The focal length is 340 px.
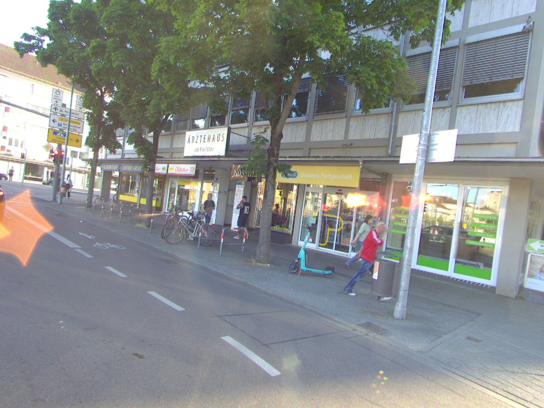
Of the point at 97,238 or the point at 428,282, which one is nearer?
the point at 428,282

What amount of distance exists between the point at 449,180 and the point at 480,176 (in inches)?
34.2

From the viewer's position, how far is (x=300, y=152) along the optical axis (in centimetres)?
1417

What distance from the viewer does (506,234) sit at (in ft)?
29.2

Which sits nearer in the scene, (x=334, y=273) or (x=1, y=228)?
(x=334, y=273)

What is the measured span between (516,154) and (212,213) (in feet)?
35.2

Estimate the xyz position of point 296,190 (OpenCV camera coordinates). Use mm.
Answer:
(1094, -577, 14960)

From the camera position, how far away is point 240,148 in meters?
16.6

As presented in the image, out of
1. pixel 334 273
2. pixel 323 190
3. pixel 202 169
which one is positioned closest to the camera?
pixel 334 273

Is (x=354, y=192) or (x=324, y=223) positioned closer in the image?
(x=354, y=192)

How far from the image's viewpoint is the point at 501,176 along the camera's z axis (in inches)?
356

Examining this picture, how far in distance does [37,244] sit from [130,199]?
17371mm

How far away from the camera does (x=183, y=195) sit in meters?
21.9

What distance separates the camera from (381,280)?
571cm

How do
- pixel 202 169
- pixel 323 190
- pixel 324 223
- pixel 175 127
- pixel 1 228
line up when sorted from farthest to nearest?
pixel 175 127 > pixel 202 169 > pixel 324 223 > pixel 323 190 > pixel 1 228

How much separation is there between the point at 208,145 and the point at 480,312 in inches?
483

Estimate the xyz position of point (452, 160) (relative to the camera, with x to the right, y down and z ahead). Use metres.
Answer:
(2.92, -0.66, 5.48)

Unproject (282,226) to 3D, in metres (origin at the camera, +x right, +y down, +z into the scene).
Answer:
(0.49, 1.03, 15.92)

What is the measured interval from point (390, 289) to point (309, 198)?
27.6 feet

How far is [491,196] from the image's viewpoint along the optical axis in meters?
13.9

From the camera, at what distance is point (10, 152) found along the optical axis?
177 feet

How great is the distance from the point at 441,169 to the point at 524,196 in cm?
209

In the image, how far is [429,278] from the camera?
33.2 ft
